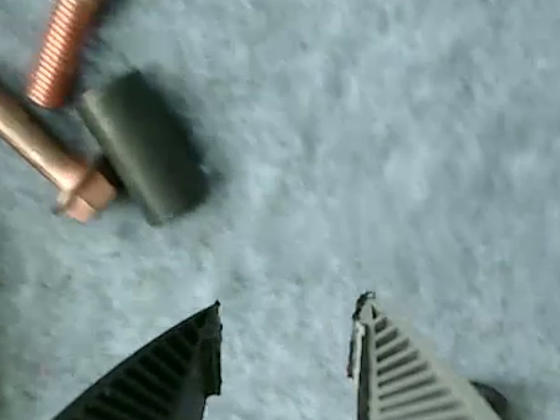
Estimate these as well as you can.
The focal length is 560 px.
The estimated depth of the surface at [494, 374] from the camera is 6.7 inches.
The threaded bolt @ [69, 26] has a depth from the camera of 5.0 inches.
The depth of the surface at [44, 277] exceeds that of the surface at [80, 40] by 1.1 inches.
